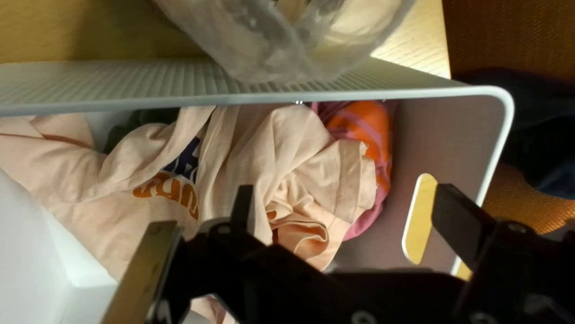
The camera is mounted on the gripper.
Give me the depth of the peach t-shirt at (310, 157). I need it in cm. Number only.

28.9

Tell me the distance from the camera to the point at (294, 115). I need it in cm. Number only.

27.6

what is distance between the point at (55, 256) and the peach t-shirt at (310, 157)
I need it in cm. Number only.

30.1

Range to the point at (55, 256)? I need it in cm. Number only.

35.9

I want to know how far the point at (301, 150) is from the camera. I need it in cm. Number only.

28.4

